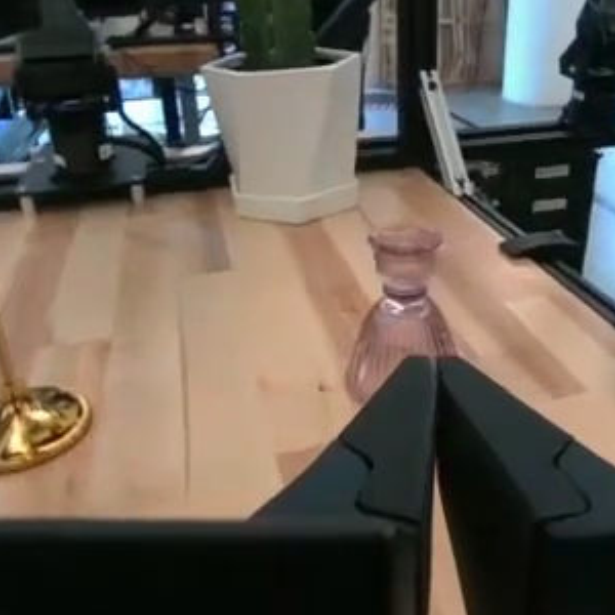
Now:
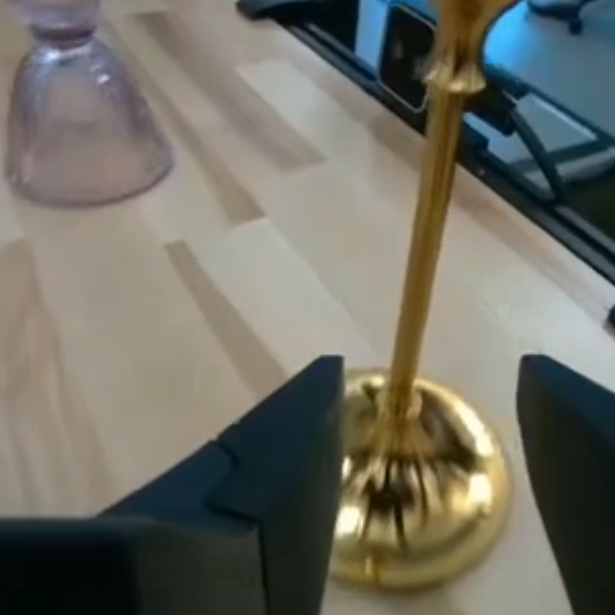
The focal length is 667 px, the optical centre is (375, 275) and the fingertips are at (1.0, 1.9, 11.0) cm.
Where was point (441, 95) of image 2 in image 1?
out of view
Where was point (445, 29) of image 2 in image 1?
out of view
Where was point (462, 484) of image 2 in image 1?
out of view
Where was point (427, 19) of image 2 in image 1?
out of view
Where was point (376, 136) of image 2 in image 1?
out of view
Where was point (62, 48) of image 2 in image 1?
[404, 302]
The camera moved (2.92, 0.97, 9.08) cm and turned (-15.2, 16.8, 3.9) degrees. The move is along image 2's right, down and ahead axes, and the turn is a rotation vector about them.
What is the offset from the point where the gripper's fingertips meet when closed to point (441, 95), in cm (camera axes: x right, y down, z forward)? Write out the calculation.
Same point in image 1: out of view, so can't triangulate
Depth by eye ≈ 10.9 cm
Right of the camera = (x - centre x) × depth / focal length = (441 - 375) × 10.9 / 667 = 1.1 cm
Down from the camera = (y - centre y) × depth / focal length = (95 - 275) × 10.9 / 667 = -2.9 cm
Offset = (right, down, depth) - fingertips = (1.1, -2.9, 10.9) - (1.0, 1.9, 11.0) = (0.1, -4.8, -0.1) cm
Would the fingertips close on that exact spot? no
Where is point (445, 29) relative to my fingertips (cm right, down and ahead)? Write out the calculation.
Same point in image 1: out of view, so can't triangulate
Depth by eye ≈ 10.1 cm
Right of the camera = (x - centre x) × depth / focal length = (445 - 375) × 10.1 / 667 = 1.1 cm
Down from the camera = (y - centre y) × depth / focal length = (29 - 275) × 10.1 / 667 = -3.7 cm
Offset = (right, down, depth) - fingertips = (1.1, -3.7, 10.1) - (1.0, 1.9, 11.0) = (0.1, -5.6, -0.9) cm
Would the fingertips close on that exact spot? no
